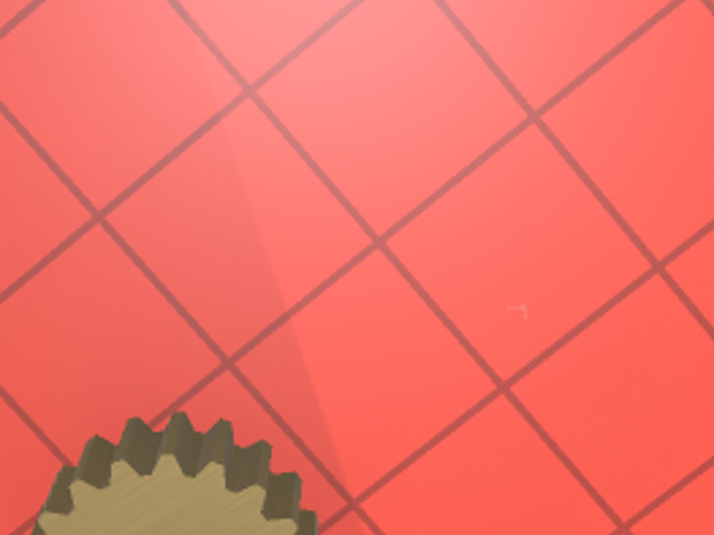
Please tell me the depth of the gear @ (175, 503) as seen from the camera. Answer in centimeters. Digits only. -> 24.8
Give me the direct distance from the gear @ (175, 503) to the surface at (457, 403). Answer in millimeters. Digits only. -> 39
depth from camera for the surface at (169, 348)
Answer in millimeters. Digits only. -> 260
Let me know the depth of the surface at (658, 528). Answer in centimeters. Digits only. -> 26.6
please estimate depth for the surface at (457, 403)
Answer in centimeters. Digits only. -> 26.1
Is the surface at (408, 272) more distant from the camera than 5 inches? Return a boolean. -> True
